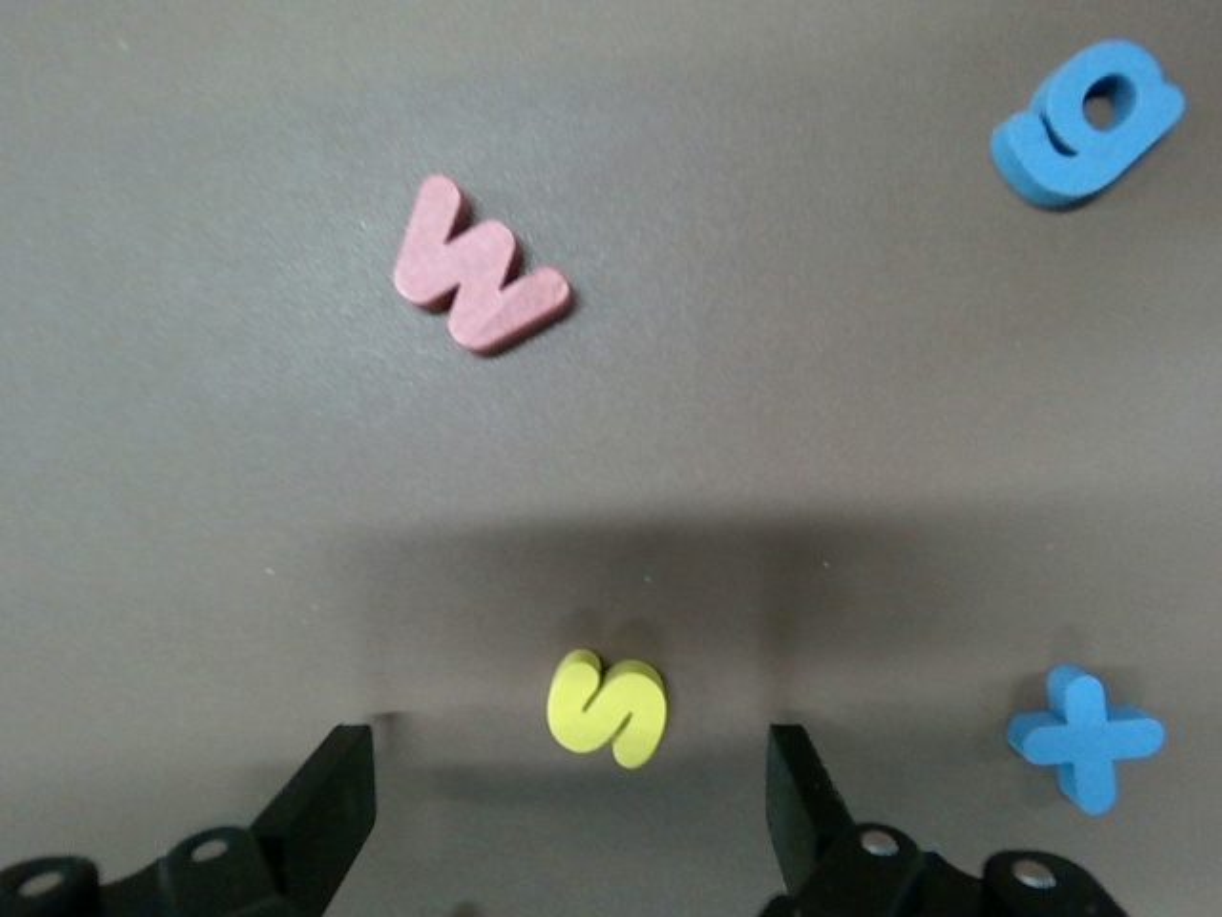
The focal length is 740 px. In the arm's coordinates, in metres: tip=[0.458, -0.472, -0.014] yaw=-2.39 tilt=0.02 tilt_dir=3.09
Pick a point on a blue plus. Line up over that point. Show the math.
Blue plus: at (1083, 734)
Where the gripper would land: (570, 746)
Error right in the image ≈ 0.107 m
Error up in the image ≈ 0.006 m
Image right, in the arm's axes = (cos(yaw), sin(yaw)) = (cos(-2.39), sin(-2.39)) = (-0.731, -0.683)
Image up, in the arm's axes = (-sin(yaw), cos(yaw)) = (0.683, -0.731)
Move = error right * image right + error up * image up = 0.107 * (-0.731, -0.683) + 0.006 * (0.683, -0.731) = (-0.074, -0.077) m
New position = tip + move = (0.458, -0.472) + (-0.074, -0.077) = (0.384, -0.549) m
Length of the move = sqrt((-0.074)^2 + (-0.077)^2) = 0.107 m
Lined up before moving (within 0.02 m)? 0.107 >= 0.02, so no
